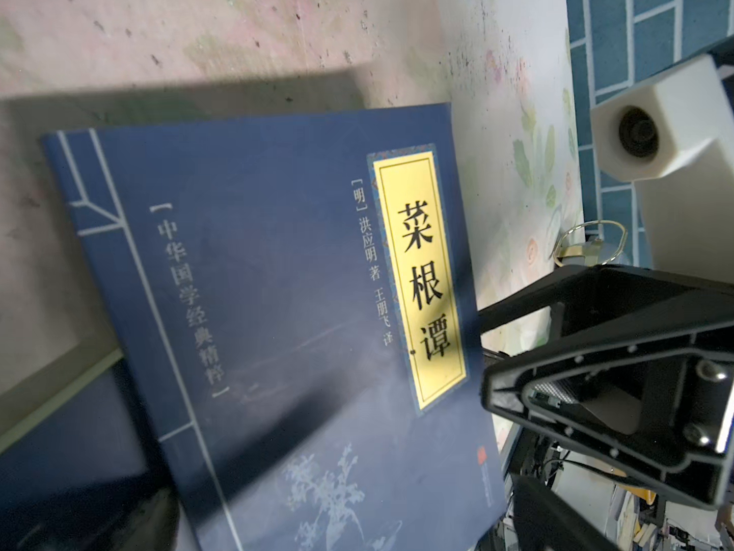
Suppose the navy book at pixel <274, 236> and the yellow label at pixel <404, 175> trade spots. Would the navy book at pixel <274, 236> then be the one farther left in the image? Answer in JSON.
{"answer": "no"}

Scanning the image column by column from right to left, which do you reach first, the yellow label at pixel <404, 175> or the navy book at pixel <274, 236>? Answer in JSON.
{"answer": "the yellow label"}

